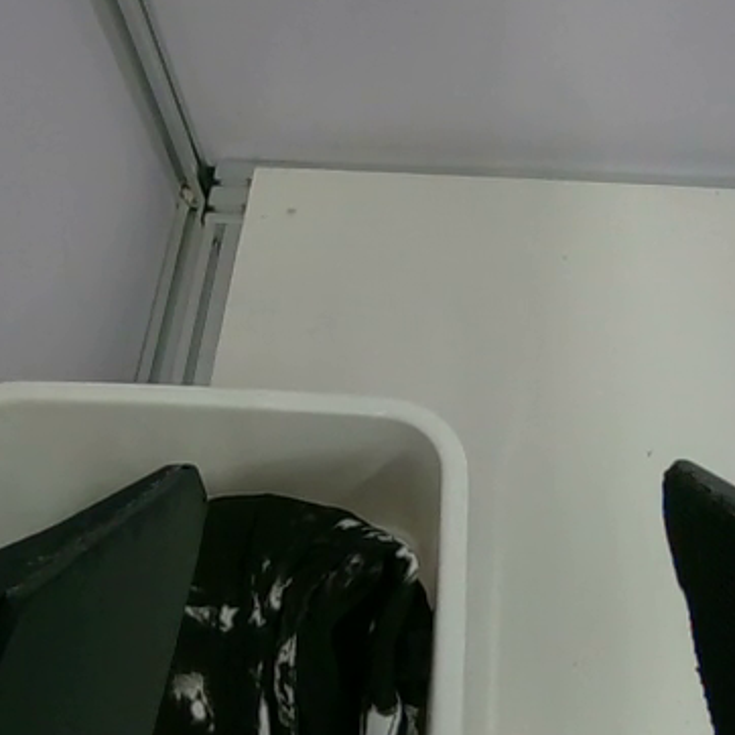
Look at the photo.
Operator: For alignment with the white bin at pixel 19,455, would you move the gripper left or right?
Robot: left
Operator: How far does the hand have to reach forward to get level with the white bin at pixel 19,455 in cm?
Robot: 16.4
